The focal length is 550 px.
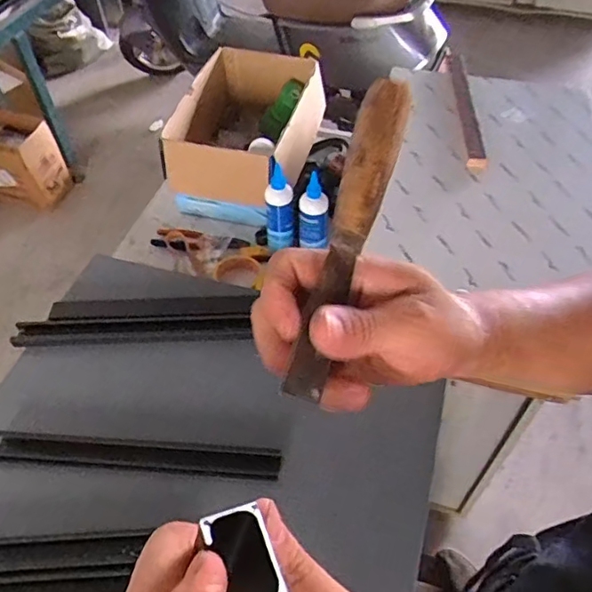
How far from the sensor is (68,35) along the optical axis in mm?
2370

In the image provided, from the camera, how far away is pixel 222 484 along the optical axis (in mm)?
692

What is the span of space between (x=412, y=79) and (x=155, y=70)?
1.720 metres

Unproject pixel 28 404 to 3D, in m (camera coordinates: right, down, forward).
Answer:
(-0.366, 0.148, 0.754)

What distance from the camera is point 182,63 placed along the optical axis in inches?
91.03

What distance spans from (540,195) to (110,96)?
1.879 metres

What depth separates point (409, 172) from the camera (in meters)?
0.897

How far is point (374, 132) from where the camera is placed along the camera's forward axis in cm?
24.8

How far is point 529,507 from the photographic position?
1291 mm

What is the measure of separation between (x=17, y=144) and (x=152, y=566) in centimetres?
191.4

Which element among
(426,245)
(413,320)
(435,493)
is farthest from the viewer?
(435,493)

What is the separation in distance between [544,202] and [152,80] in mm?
2039

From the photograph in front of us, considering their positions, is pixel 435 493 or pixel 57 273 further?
pixel 57 273

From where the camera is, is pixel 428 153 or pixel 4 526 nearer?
pixel 4 526

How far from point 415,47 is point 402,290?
2406 millimetres

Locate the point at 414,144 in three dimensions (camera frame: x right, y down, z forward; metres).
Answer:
(0.200, -0.256, 0.927)

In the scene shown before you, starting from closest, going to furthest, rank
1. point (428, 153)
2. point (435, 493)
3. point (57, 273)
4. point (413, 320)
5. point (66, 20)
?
point (413, 320) < point (428, 153) < point (435, 493) < point (57, 273) < point (66, 20)

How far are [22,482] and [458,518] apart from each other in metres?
1.007

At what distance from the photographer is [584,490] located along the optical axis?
1246 millimetres

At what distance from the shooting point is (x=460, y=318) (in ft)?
0.881

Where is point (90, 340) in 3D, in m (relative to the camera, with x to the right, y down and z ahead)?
(-0.304, 0.066, 0.814)

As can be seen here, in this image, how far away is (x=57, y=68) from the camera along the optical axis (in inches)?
98.33
